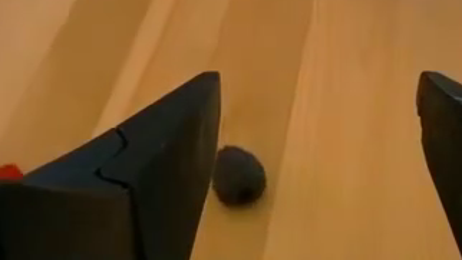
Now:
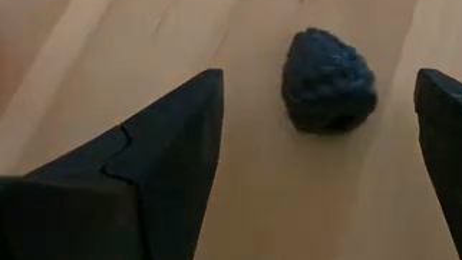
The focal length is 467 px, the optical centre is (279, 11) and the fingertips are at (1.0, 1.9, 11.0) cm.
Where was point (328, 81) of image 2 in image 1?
[235, 174]
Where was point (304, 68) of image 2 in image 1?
[225, 168]
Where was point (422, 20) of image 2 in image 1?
[293, 133]
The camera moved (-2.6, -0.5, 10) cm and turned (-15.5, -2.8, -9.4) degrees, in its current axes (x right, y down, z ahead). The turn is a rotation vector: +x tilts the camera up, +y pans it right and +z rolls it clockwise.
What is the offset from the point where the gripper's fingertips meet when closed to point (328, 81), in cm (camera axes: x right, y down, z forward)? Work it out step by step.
In image 1: (235, 174)
Lens distortion: small
Without the rotation = (235, 174) rotated by (15.5, 2.8, 9.4) degrees = (245, 35)
Shift in x = 245 − 328 = -83 px
Pixels from centre = 245 − 279 = -34 px
Depth = (focal length × move right − pixels from centre × move ahead) ÷ shift = (467 × (-2.6) − (-34) × 10) ÷ (-83) = (-1214.2 − (-340)) ÷ (-83) = -874.2 ÷ (-83) = 10.5 cm
Right of the camera = (x − centre x) × depth ÷ focal length = (328 − 279) × 10.5 ÷ 467 = 1.1 cm
Down from the camera = (y − centre y) × depth ÷ focal length = (81 − 11) × 10.5 ÷ 467 = 1.6 cm
Offset = (right, down, depth) − fingertips = (1.1, 1.6, 10.5) − (1.0, 1.9, 11.0) = (0.1, -0.3, -0.5) cm
Is that point where the fingertips would close? yes
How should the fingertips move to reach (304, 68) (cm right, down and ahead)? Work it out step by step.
In image 1: (225, 168)
Lens distortion: small
Without the rotation = (225, 168) rotated by (15.5, 2.8, 9.4) degrees = (237, 28)
Shift in x = 237 − 304 = -67 px
Pixels from centre = 237 − 279 = -42 px
Depth = (focal length × move right − pixels from centre × move ahead) ÷ shift = (467 × (-2.6) − (-42) × 10) ÷ (-67) = (-1214.2 − (-420)) ÷ (-67) = -794.2 ÷ (-67) = 11.9 cm
Right of the camera = (x − centre x) × depth ÷ focal length = (304 − 279) × 11.9 ÷ 467 = 0.6 cm
Down from the camera = (y − centre y) × depth ÷ focal length = (68 − 11) × 11.9 ÷ 467 = 1.5 cm
Offset = (right, down, depth) − fingertips = (0.6, 1.5, 11.9) − (1.0, 1.9, 11.0) = (-0.4, -0.4, 0.9) cm
Is that point where the fingertips would close? maybe
